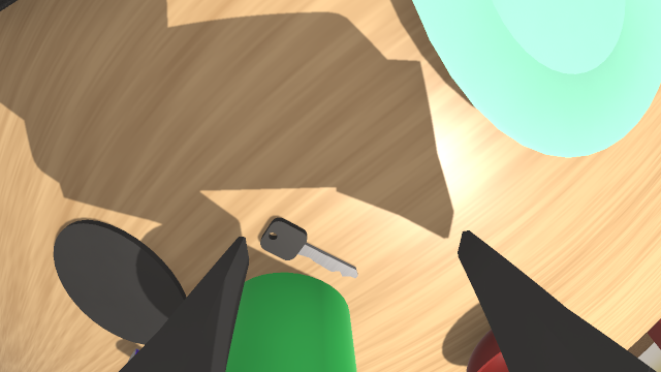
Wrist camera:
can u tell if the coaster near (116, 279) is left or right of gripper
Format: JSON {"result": "left"}
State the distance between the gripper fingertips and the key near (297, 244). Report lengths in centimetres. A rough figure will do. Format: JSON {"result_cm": 3}
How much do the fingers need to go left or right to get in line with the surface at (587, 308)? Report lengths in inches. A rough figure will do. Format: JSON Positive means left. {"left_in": -8}
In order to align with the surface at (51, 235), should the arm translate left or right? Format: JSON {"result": "left"}
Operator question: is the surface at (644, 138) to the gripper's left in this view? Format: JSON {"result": false}
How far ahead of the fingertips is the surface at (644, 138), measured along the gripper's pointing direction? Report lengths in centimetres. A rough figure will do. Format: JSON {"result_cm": 1}
